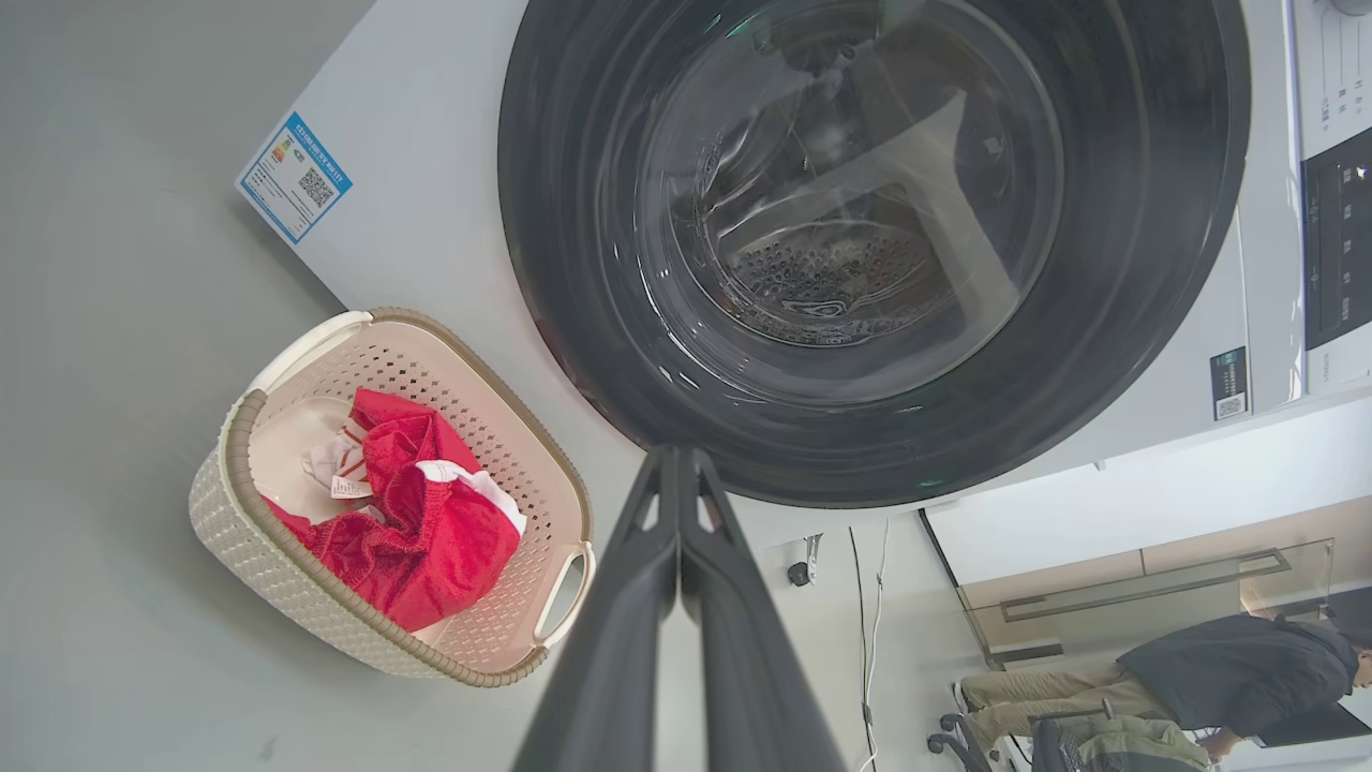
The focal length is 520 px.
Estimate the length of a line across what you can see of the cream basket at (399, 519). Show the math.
True span ≈ 22.5 cm
Edge pixels: (306, 628), (509, 392)
Apparent span = √((509 - 306)² + (628 - 392)²) = 311 px
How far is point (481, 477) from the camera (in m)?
0.441
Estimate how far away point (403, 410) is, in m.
0.438
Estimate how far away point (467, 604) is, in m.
0.423
